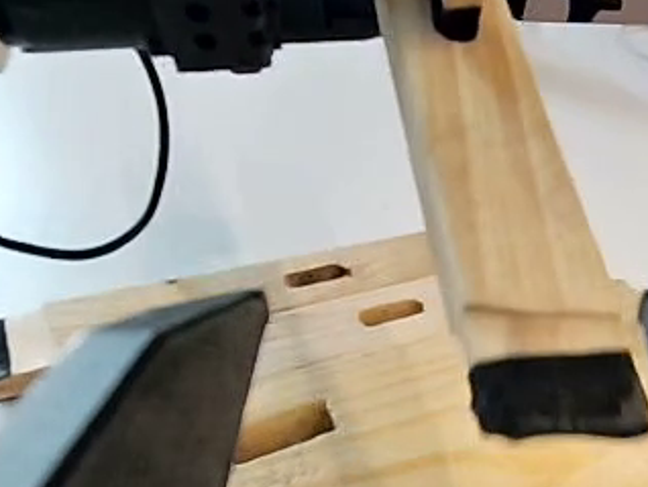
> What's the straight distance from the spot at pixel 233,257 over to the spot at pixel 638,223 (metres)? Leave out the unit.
0.270
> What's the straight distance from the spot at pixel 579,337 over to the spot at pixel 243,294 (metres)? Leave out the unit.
0.081
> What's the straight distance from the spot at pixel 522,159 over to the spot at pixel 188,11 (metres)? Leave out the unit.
0.108
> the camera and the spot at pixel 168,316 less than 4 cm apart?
No.
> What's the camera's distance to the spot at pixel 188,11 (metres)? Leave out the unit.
0.198
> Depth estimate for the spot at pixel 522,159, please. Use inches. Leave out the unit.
6.3
